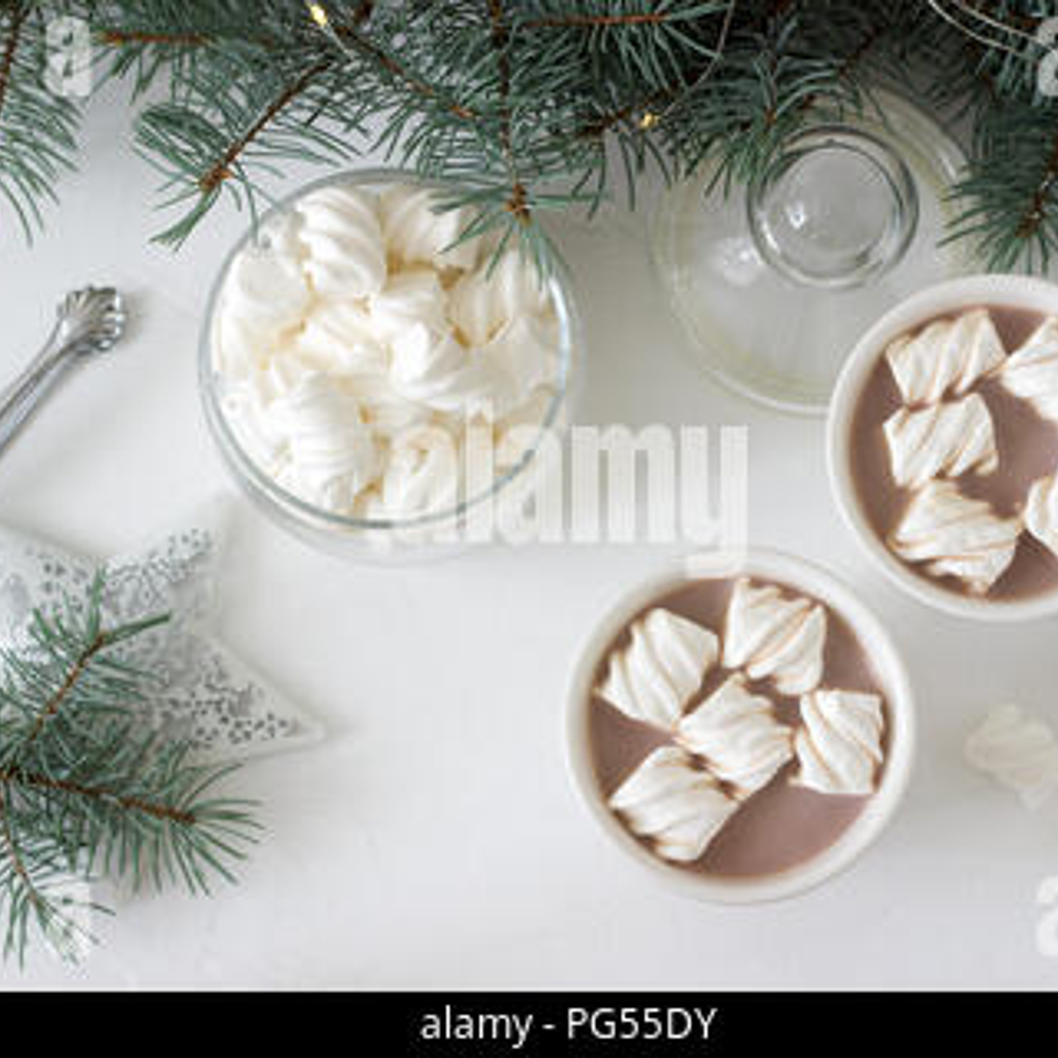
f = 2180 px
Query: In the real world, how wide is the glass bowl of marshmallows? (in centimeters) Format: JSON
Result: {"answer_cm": 11.3}
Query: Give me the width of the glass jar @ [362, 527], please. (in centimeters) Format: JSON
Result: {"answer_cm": 10.8}
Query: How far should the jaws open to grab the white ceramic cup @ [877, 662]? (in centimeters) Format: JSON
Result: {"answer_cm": 9.6}
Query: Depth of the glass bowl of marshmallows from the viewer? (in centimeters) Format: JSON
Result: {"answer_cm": 61.5}
